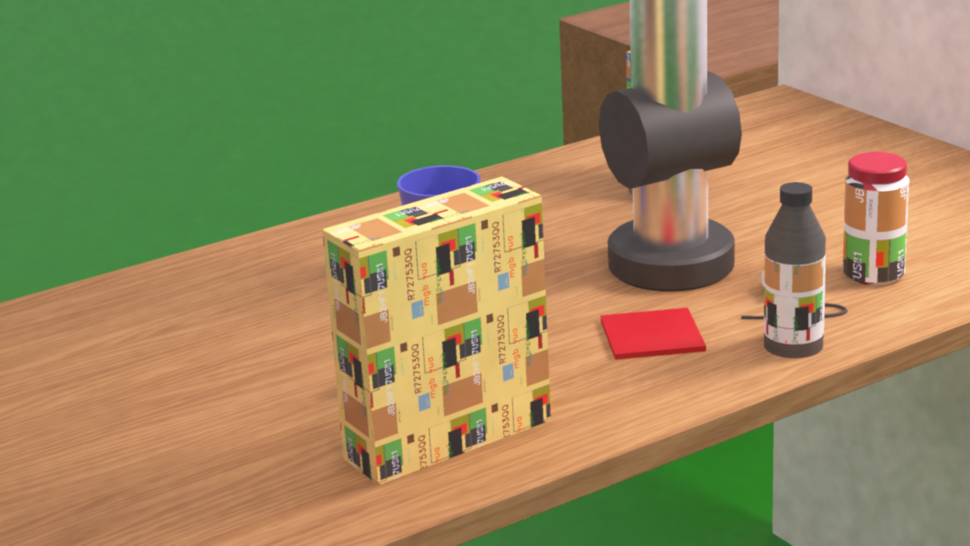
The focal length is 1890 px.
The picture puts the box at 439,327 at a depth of 1.61m.
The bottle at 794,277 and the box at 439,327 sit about 0.37m from each other.
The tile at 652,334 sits 1.85m from the camera.
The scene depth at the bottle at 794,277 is 1.77m.
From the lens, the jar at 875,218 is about 1.91m away.
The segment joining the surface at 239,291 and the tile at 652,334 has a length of 0.46m.
